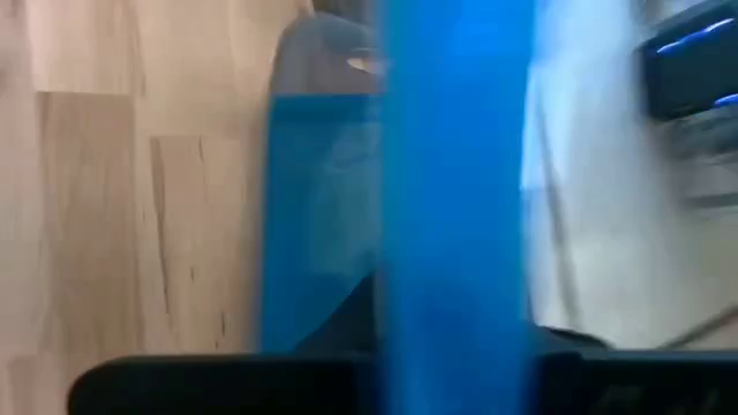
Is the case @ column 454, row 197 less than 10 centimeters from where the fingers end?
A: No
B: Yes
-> B
